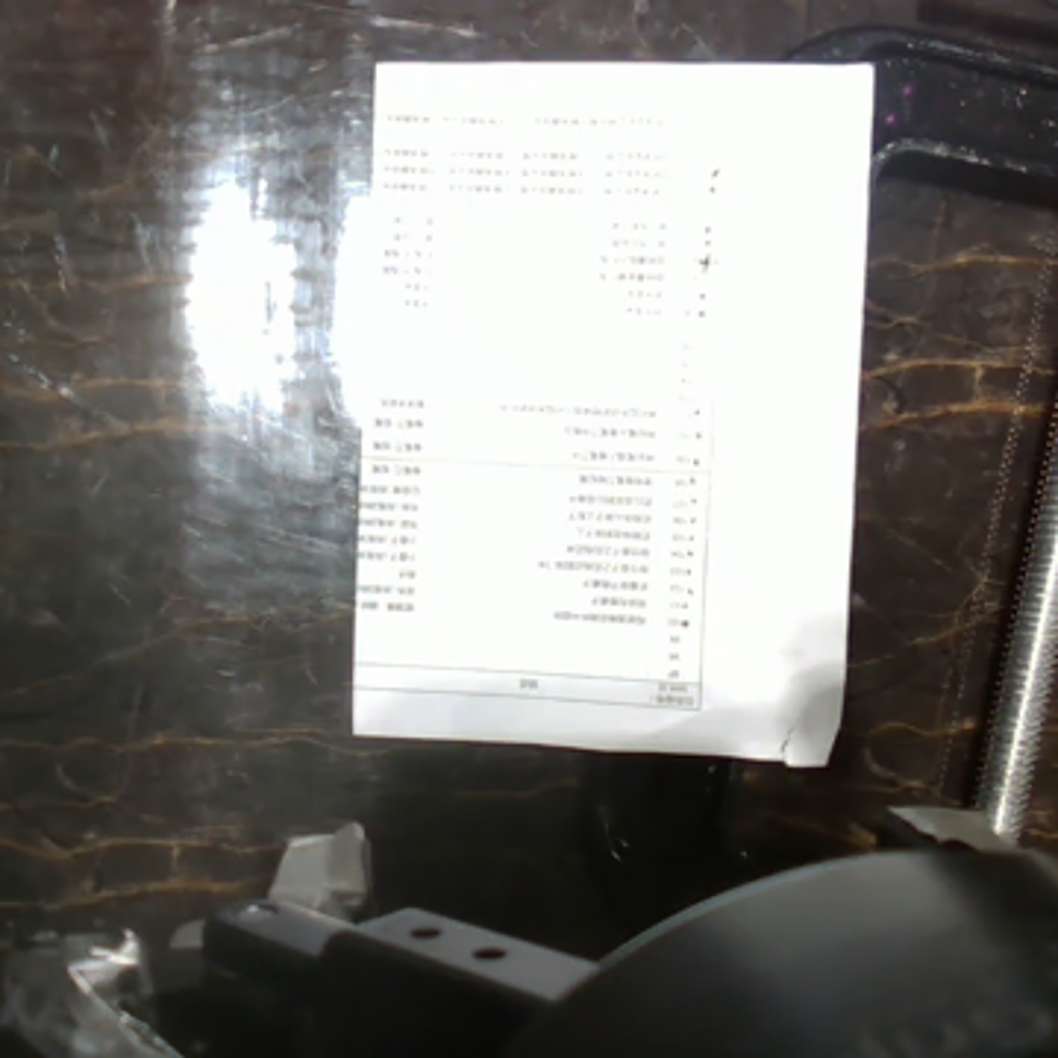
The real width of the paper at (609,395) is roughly 15.6 cm.
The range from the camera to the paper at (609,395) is 41.5 cm.
